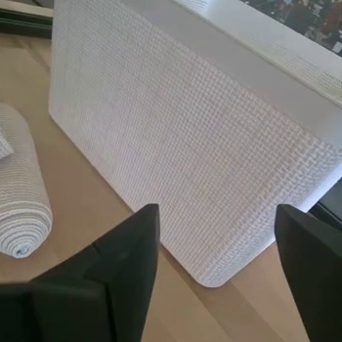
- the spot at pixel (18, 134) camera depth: 12.1 in.
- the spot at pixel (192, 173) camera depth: 10.9 in.
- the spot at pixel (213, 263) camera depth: 11.4 in.
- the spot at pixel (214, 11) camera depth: 21.8 in.
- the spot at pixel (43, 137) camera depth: 16.0 in.
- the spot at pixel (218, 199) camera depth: 10.4 in.
